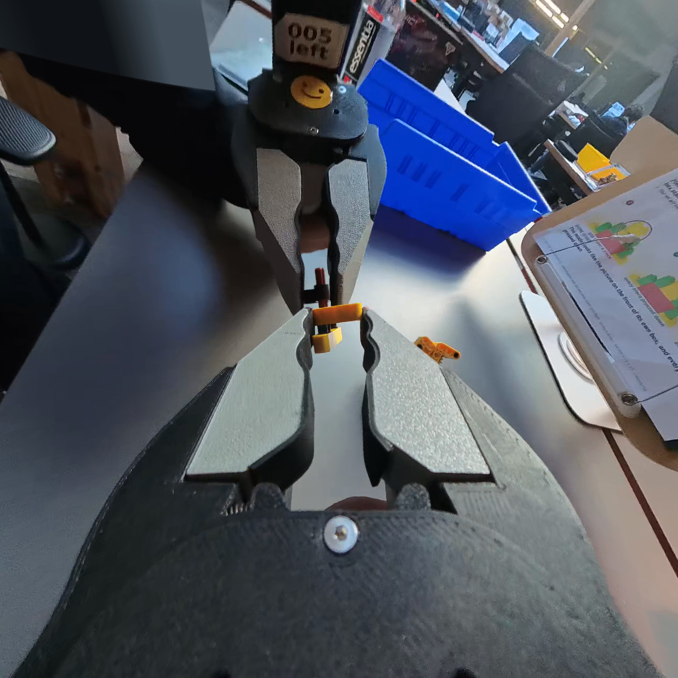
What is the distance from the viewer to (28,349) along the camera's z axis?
0.248 metres

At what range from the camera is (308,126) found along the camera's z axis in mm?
170

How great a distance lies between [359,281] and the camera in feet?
1.036

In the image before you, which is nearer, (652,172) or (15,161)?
(15,161)

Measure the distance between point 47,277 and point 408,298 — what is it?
382 mm

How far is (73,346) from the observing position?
0.562ft

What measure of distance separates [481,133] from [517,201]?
0.204 meters

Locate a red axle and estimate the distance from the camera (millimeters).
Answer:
(320, 280), 153 millimeters

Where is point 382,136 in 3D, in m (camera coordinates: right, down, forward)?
(0.052, -0.239, 0.337)

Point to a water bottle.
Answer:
(367, 44)

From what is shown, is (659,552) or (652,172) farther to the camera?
(652,172)

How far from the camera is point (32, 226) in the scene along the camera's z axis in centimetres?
86.3

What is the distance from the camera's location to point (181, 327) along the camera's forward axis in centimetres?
20.5

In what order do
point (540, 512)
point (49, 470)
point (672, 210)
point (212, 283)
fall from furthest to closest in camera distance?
point (672, 210) > point (212, 283) > point (49, 470) > point (540, 512)

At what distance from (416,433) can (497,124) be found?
1.849 metres

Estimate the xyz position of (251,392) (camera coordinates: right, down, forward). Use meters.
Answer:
(-0.026, 0.016, 0.084)

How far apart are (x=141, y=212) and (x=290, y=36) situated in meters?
0.172

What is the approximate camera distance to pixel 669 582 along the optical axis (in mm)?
291

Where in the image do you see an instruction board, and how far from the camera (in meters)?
[623, 293], 0.329 meters

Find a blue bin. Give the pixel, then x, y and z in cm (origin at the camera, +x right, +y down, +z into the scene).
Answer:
(451, 183), at (15.3, -21.1, 38.7)

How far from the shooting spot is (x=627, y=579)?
26.9 centimetres
